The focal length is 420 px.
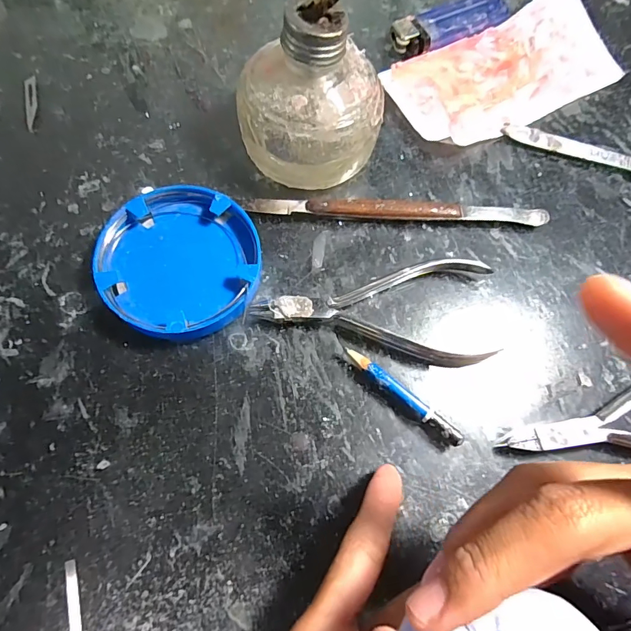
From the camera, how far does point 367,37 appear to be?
11.13 inches

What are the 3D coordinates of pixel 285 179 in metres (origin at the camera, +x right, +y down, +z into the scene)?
(-0.017, -0.076, 0.236)

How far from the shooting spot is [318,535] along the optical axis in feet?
0.61

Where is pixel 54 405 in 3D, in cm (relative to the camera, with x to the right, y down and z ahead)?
(-12.2, 4.2, 19.8)

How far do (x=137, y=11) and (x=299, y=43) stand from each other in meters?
0.17

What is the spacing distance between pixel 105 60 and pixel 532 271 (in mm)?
289

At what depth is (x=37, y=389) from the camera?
20.1 centimetres

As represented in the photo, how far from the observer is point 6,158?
241mm

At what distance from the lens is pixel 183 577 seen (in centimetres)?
18.0

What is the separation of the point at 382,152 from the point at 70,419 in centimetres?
22.1

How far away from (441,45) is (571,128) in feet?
0.32

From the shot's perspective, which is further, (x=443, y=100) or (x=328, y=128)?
(x=443, y=100)

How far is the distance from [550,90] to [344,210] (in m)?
0.16

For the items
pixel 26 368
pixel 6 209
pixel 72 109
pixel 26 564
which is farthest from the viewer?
pixel 72 109

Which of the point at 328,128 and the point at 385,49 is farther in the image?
the point at 385,49

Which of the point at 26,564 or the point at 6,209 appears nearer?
the point at 26,564

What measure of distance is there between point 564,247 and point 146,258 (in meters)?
0.23

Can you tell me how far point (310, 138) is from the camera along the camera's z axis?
204mm

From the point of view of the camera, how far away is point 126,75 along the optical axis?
265mm

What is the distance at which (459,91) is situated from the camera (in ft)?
0.88

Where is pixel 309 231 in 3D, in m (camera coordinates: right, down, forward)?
(-0.003, -0.047, 0.234)

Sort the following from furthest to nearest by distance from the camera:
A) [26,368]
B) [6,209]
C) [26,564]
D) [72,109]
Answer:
1. [72,109]
2. [6,209]
3. [26,368]
4. [26,564]

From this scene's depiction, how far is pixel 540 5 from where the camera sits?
27.9cm
